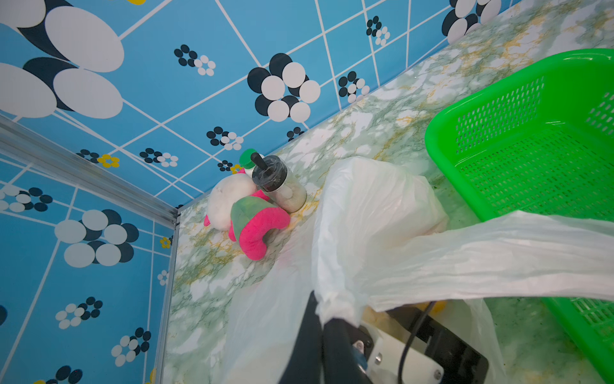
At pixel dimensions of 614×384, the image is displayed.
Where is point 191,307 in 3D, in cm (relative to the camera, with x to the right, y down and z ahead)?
(-26.0, 24.4, 43.2)

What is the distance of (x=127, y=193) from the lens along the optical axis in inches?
20.85

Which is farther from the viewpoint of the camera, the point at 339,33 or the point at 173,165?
the point at 173,165

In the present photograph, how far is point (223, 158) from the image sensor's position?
58.7 cm

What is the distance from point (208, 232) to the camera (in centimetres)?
52.1

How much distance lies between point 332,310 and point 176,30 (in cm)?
50.2

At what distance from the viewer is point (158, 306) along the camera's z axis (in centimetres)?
50.7

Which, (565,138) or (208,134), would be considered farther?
(208,134)

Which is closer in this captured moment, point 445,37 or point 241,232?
point 241,232

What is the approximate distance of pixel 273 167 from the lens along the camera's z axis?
15.15 inches

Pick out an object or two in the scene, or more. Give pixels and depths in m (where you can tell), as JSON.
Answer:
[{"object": "green-capped bottle", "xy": [247, 159]}, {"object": "black-lidded jar", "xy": [279, 184], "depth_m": 0.387}]

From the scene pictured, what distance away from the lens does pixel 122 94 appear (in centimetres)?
42.2

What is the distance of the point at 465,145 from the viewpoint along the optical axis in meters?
0.363

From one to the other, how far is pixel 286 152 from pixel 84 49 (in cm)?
39.6

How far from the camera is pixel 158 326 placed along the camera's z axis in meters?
0.487

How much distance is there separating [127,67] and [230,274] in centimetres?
41.6

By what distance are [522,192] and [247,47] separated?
536 mm

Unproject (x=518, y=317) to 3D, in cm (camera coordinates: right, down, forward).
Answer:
(23.5, 15.7, 25.6)
